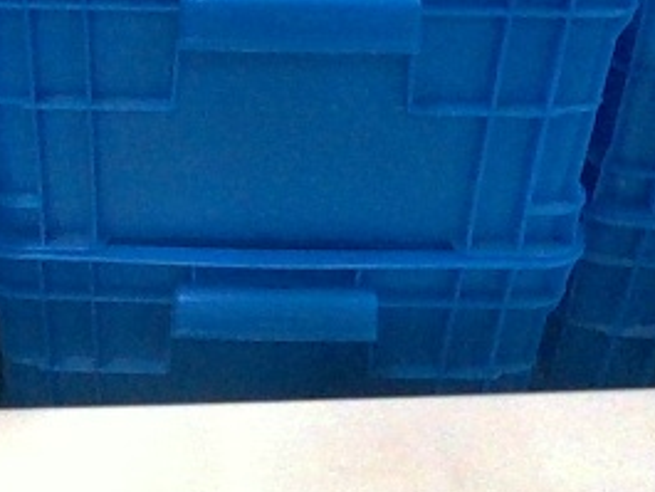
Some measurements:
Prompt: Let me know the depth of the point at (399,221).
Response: Estimated at 0.50 meters.

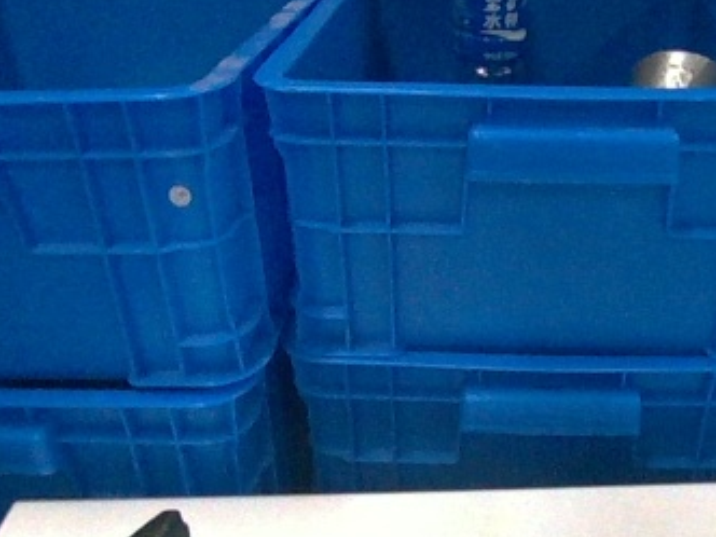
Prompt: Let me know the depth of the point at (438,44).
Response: Estimated at 0.81 meters.

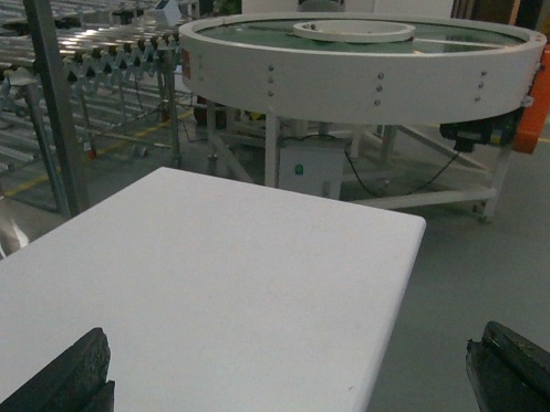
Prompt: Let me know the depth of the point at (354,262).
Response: Estimated at 0.59 meters.

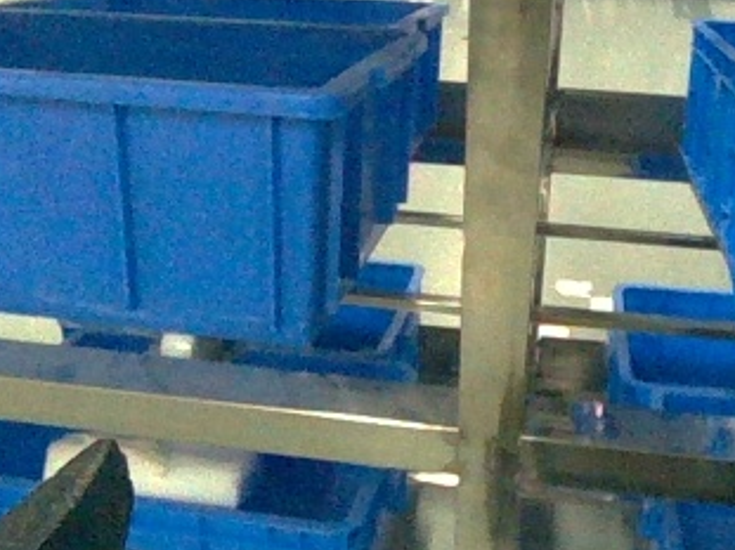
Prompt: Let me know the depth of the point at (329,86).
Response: Estimated at 0.59 meters.

